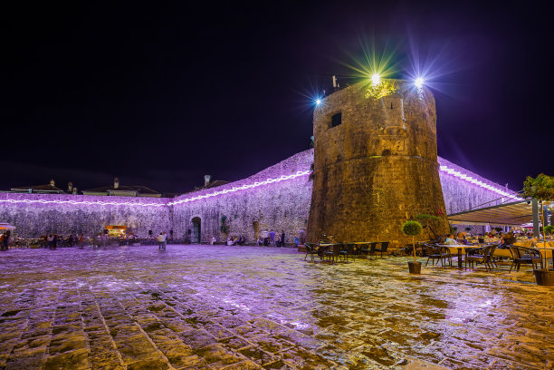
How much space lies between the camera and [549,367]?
2125 mm

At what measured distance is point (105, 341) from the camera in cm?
256

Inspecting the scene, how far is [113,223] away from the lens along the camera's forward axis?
28.6m

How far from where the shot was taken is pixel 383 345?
8.24ft

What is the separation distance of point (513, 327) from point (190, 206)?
27.7 m

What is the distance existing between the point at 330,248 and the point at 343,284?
5612 mm

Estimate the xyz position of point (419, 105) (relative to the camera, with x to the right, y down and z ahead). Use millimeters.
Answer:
(6379, -3544, 13773)

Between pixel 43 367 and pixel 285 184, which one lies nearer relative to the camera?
pixel 43 367

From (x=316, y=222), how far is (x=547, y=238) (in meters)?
8.73

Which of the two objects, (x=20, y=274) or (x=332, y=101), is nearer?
(x=20, y=274)

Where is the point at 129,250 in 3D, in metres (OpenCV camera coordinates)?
(-7.76, 3.46, 16.23)

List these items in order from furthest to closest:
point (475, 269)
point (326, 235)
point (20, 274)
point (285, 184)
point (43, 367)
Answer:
point (285, 184), point (326, 235), point (475, 269), point (20, 274), point (43, 367)

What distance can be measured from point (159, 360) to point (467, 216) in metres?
13.8

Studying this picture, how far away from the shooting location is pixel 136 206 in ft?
97.8

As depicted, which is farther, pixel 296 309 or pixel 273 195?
pixel 273 195

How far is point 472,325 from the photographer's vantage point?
9.98ft

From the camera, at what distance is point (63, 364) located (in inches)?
83.4

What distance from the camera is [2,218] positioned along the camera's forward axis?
25453mm

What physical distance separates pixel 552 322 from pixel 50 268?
379 inches

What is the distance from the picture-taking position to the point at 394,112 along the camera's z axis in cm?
1344

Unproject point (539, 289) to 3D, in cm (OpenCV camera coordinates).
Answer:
(423, 169, 497)

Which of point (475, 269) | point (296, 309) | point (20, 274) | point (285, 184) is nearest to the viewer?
point (296, 309)

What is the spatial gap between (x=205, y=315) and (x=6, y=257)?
43.5ft
